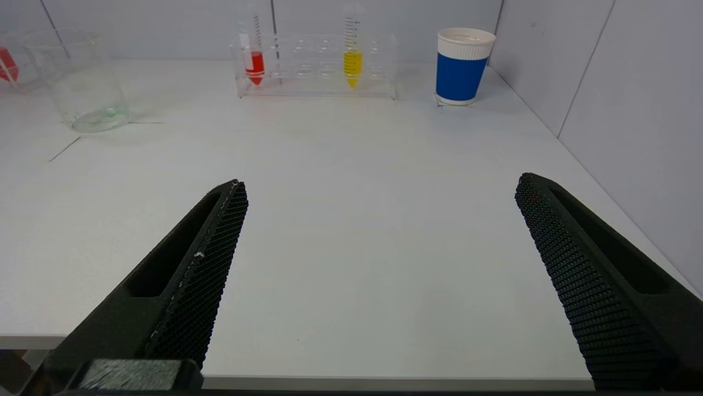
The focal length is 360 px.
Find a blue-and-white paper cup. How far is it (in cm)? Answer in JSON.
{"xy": [464, 44], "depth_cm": 46.1}
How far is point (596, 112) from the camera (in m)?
0.383
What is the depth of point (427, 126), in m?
0.474
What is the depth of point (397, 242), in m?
0.305
